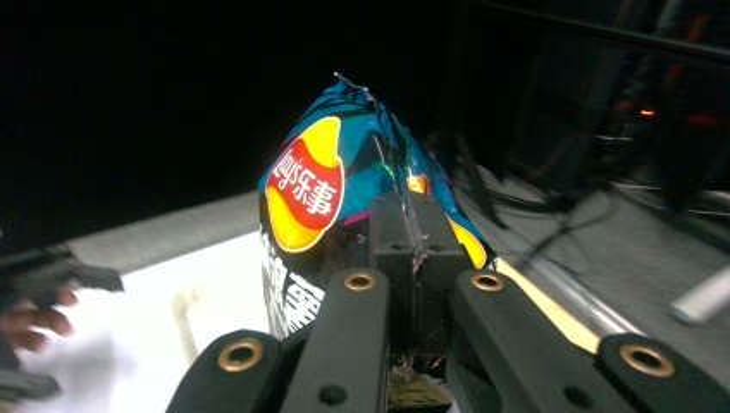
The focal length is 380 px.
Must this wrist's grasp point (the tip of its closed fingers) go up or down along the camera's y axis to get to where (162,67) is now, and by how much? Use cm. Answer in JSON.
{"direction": "up", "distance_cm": 41.0}

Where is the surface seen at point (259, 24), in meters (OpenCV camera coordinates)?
(-0.322, -0.554, 1.139)

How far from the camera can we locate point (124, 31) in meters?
0.988

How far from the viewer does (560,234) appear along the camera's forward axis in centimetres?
148.2

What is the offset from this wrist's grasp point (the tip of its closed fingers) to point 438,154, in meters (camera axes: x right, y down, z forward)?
(0.313, -0.233, 1.520)

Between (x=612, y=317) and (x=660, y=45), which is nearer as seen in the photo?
(x=660, y=45)

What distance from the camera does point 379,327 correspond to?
6.0 centimetres

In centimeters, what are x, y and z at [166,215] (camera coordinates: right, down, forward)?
(-72.6, 3.7, 136.5)

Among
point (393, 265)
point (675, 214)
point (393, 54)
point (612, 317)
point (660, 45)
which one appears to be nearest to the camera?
point (393, 265)

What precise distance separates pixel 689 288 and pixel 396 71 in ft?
4.221

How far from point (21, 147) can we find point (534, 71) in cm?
164.3

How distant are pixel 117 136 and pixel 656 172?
2.146 m

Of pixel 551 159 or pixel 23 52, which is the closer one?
pixel 23 52

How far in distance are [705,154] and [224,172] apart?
6.028ft

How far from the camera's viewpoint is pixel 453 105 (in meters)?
1.517

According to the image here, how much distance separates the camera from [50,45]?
93.7 cm

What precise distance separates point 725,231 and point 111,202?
7.577 feet

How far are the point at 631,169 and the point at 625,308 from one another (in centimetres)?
86.5

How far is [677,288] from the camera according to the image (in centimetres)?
126.8

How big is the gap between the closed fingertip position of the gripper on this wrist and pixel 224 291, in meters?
0.415

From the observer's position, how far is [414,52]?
1.445 m

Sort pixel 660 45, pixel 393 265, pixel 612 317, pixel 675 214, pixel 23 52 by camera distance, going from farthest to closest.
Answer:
pixel 675 214 → pixel 612 317 → pixel 23 52 → pixel 660 45 → pixel 393 265

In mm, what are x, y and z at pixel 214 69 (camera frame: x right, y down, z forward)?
(-467, -425, 1160)

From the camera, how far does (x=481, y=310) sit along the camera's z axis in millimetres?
64

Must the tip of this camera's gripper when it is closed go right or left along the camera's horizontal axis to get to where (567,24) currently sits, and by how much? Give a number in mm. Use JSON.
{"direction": "right", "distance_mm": 502}

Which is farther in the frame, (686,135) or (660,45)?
(686,135)

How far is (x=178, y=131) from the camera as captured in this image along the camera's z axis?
1218mm
